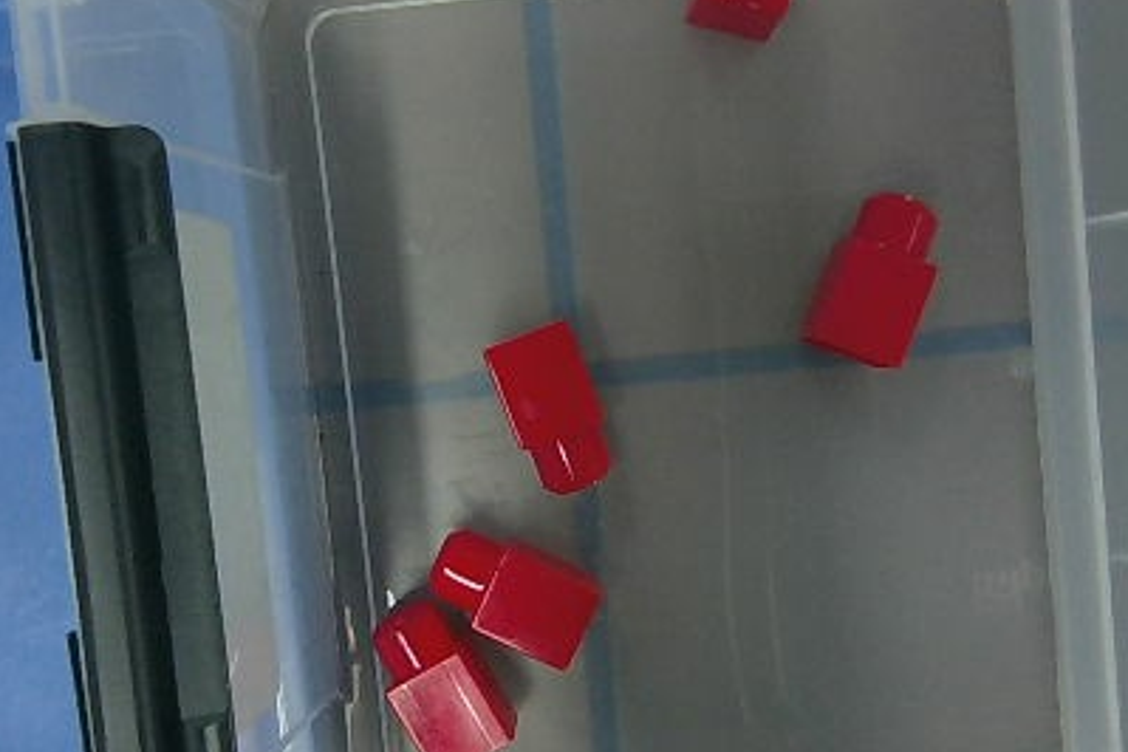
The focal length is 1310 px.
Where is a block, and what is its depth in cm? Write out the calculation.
Location: (547, 402)
Opposite edges: (523, 331), (586, 489)
Apparent span = √((586 − 523)² + (489 − 331)²) = 170 px
Physical span ≈ 5.8 cm
Depth = focal length × physical span / apparent span = 1310 × 5.8 / 170 = 44.7 cm
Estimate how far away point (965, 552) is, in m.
0.479
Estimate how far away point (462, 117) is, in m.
0.471
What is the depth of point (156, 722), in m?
0.313
